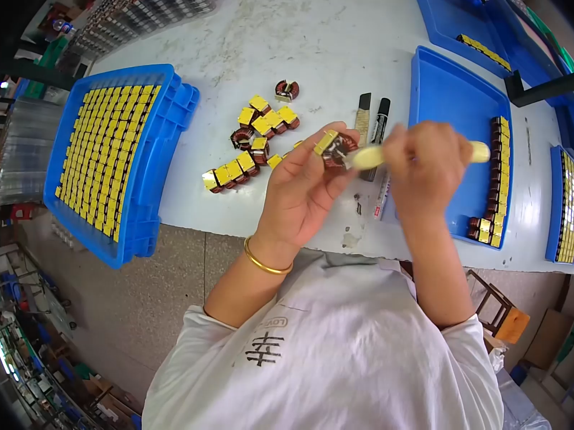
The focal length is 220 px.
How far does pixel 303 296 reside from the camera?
24.5cm

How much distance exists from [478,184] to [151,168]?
1.746 ft

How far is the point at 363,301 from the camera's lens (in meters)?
0.25

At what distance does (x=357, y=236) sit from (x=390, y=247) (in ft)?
0.19

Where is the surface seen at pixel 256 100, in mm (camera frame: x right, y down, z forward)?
(-45, -166, 287)

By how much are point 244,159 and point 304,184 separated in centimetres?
12.7

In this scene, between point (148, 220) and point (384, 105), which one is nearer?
point (384, 105)

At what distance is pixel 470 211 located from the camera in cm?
28.5

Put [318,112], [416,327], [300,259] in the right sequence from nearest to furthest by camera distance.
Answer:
[416,327]
[318,112]
[300,259]

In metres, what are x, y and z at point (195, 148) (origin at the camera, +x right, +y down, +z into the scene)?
(-0.157, -0.114, 0.341)

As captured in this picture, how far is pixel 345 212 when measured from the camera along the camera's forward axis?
0.32 meters

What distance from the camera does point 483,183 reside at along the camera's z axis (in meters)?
0.27

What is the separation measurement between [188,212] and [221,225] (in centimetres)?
6.6

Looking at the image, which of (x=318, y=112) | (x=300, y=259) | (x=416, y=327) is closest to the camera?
(x=416, y=327)

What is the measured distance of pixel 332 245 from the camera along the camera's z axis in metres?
0.32

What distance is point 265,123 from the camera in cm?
28.7

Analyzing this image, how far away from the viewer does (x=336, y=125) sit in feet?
0.60

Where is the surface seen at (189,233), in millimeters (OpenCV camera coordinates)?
(-535, 97, 1126)

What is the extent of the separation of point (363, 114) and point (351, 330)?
296 mm

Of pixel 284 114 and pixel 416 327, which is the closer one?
pixel 416 327

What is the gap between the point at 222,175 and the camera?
0.30 meters

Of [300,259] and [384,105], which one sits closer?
[384,105]

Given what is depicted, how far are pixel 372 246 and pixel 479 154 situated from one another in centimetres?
20.5
